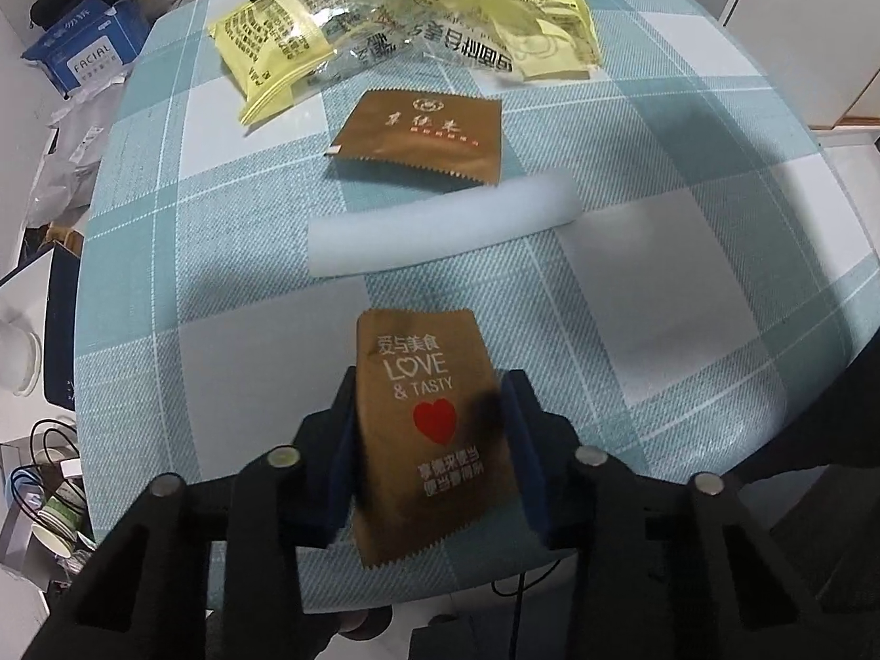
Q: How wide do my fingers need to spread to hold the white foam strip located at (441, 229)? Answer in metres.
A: approx. 0.022 metres
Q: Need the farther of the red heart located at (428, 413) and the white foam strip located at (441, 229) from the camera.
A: the white foam strip
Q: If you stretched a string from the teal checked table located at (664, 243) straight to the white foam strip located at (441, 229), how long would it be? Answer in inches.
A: approx. 3.6 inches
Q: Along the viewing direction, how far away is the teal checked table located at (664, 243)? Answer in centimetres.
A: approx. 14.3 centimetres
